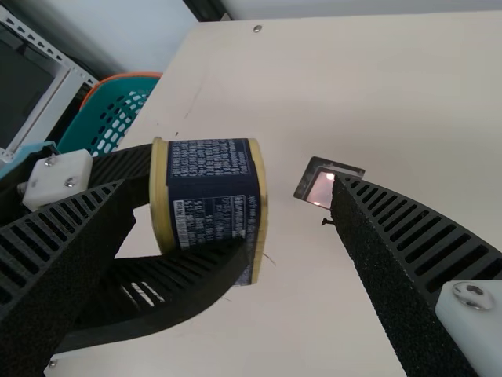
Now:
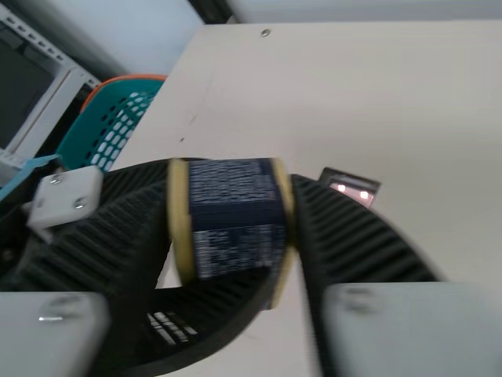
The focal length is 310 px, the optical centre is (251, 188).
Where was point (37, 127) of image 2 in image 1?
[37, 127]
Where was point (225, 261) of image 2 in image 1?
[201, 229]
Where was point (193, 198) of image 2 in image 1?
[172, 171]
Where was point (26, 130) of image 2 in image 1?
[26, 130]
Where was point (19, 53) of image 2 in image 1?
[19, 54]
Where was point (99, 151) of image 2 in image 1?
[98, 148]
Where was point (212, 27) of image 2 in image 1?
[206, 24]
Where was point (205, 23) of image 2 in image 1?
[200, 21]
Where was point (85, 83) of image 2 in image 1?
[85, 83]
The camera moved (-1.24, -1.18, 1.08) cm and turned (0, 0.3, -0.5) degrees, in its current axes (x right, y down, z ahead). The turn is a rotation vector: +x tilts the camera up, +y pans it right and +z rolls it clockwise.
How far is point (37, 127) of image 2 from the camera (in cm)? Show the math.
Same point in image 1: (37, 127)
Lens distortion: small
Without the rotation = (37, 127) rotated by (0, -0.3, 0.5) degrees = (35, 125)
Shift in x = 35 − 37 = -2 px, too small to triangulate
Depth ≈ 107.3 cm
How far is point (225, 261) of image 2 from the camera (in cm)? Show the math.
Same point in image 1: (201, 229)
Lens distortion: small
Without the rotation = (201, 229) rotated by (0, -0.3, 0.5) degrees = (199, 229)
Shift in y = 229 − 261 = -32 px
Pixels from centre = 229 − 188 = 41 px
Depth = (focal length × move down − pixels from centre × move ahead) / shift = (310 × (-1.18) − 41 × 1.08) / (-32) = (-365.8 − 44.28) / (-32) = -410.08 / (-32) = 12.8 cm
